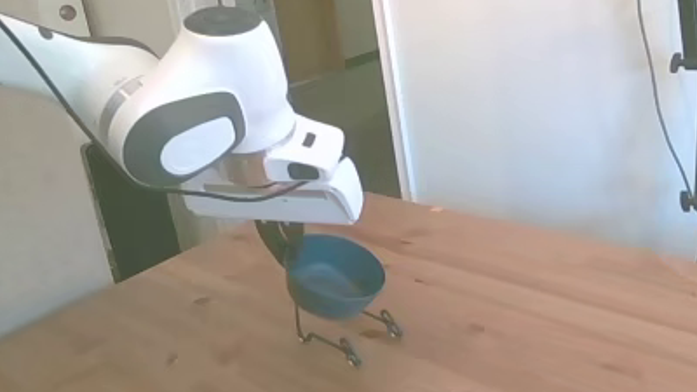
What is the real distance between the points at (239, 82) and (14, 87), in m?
0.189
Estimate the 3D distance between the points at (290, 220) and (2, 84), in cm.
31.5
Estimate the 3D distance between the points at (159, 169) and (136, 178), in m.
0.024
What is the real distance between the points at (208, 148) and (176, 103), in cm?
5.0
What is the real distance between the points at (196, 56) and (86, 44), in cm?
12.5
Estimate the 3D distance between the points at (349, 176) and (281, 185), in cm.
7.4
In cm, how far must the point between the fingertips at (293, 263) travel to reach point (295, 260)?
2.5
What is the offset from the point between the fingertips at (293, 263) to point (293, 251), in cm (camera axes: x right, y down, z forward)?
0.6, -2.1, -3.2
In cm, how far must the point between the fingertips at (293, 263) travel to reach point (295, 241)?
5.8
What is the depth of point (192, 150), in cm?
60.0
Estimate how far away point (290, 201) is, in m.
0.742
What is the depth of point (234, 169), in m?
0.689
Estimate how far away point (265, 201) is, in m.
0.748
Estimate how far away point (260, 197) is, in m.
0.746
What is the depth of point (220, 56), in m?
0.605
